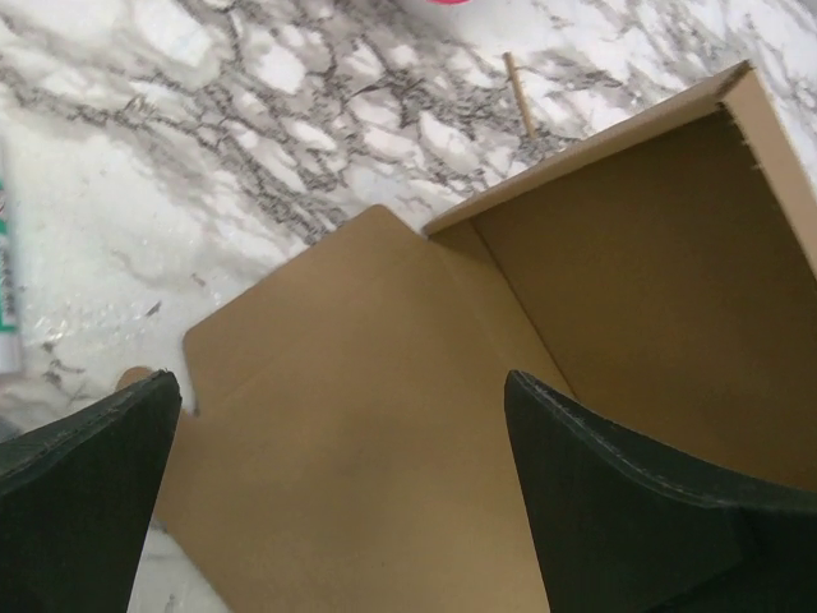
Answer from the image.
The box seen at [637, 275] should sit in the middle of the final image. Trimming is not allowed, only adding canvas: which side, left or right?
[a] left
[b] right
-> [b] right
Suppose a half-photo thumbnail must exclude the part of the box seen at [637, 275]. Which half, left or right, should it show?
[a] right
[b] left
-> [b] left
